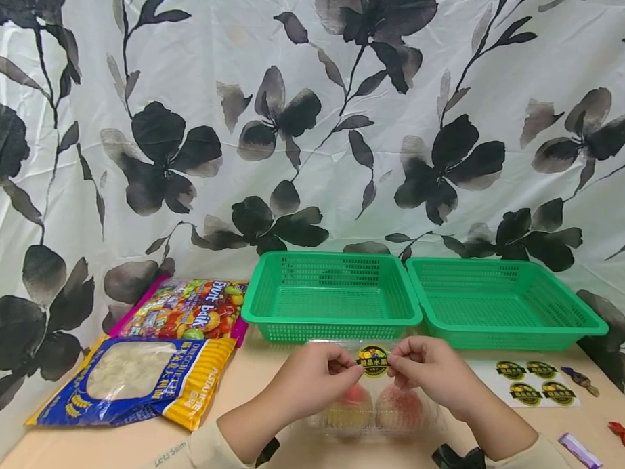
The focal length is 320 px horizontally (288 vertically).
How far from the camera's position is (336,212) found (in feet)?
2.39

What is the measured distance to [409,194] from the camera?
27.44 inches

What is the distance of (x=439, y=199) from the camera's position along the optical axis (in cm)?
70.0

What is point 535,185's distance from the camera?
0.66 meters

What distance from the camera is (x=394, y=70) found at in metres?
0.56

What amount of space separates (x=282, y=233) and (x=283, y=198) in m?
0.11

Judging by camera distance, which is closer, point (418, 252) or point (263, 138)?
point (263, 138)

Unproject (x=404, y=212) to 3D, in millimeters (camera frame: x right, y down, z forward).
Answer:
(212, -57, 719)

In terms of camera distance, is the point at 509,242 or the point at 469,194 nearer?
the point at 469,194

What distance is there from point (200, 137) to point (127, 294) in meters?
0.41

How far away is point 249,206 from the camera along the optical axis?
0.70m

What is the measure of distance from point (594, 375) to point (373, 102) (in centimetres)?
72.3

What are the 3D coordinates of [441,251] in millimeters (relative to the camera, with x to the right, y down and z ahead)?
(328, 49, 785)

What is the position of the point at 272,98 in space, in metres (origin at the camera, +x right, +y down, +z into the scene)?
(-0.068, -0.261, 0.554)

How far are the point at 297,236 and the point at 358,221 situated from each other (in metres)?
0.15

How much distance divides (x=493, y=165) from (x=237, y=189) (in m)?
0.54

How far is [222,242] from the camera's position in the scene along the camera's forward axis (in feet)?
2.49

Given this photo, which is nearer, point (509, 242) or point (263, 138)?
point (263, 138)

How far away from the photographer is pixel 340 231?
0.76 metres

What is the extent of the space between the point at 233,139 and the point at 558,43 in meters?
0.61

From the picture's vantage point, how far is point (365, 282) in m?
0.82
